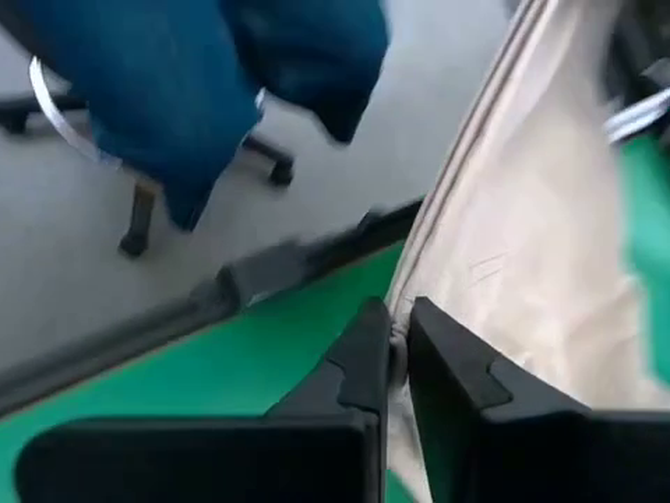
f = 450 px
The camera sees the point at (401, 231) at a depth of 0.336 m.
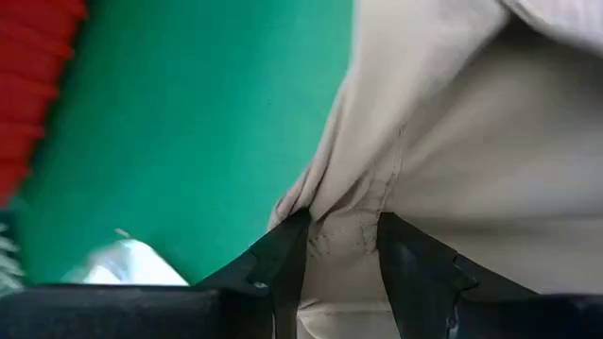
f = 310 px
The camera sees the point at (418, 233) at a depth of 0.084 m.
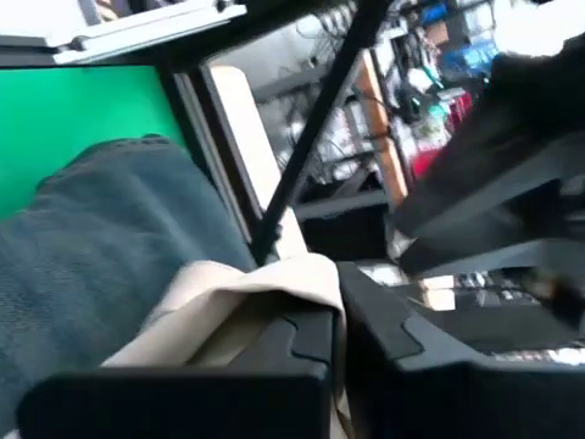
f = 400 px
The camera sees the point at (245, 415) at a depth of 0.035 m.
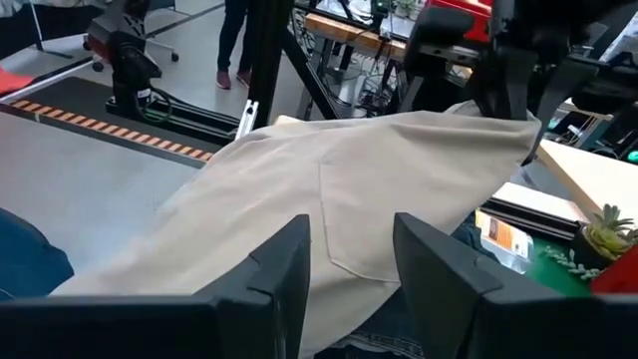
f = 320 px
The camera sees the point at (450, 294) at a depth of 0.069 m.
